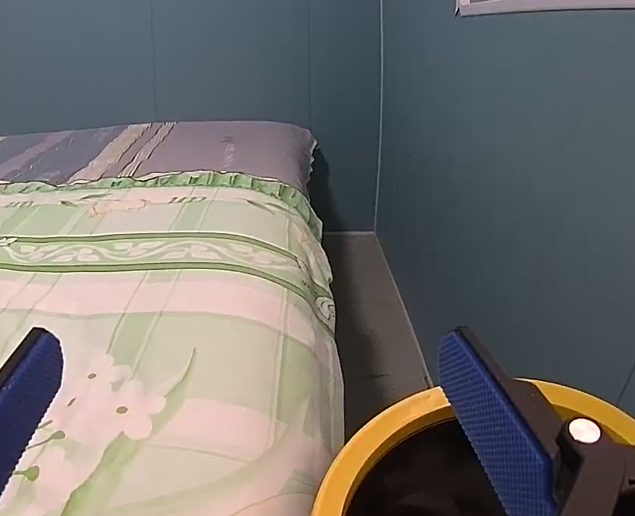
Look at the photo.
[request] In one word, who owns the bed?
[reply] Unknown
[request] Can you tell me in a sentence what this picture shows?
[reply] A bed with floral green and pink bedding stands near blue-grey walls, with a yellow-rimmed round container and blue gripper fingers in the foreground.
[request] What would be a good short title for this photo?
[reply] Gripper beside a floral bed
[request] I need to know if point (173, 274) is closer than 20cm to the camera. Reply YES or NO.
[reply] NO
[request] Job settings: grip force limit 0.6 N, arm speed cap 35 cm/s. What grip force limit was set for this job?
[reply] The grip force limit is 0.6 N.
